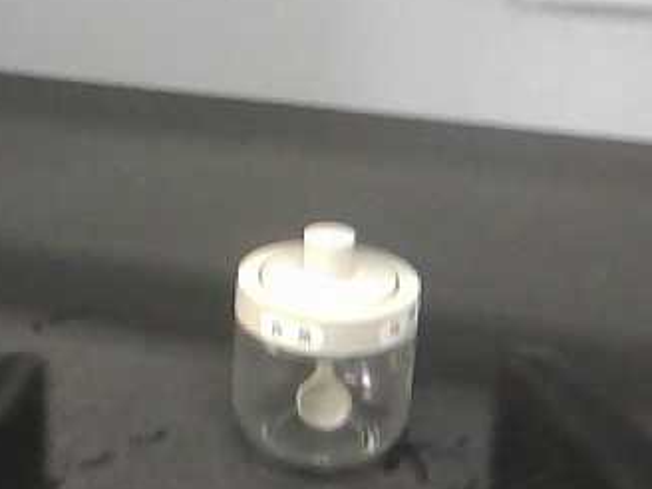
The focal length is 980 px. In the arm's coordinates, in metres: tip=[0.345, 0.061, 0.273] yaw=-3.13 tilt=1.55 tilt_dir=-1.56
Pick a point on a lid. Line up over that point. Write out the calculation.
Lid: at (332, 297)
Where the gripper would land: below the image
Error right in the image ≈ 0.031 m
Error up in the image ≈ 0.260 m
Image right, in the arm's axes = (cos(yaw), sin(yaw)) = (cos(-3.13), sin(-3.13)) = (-1.000, -0.012)
Image up, in the arm's axes = (-sin(yaw), cos(yaw)) = (0.012, -1.000)
Move = error right × image right + error up × image up = 0.031 × (-1.000, -0.012) + 0.260 × (0.012, -1.000) = (-0.028, -0.260) m
New position = tip + move = (0.345, 0.061) + (-0.028, -0.260) = (0.317, -0.199) m
Distance to move = √((-0.028)² + (-0.260)²) = 0.262 m
Already lined up (within 0.02 m)? 0.262 ≥ 0.02, so no
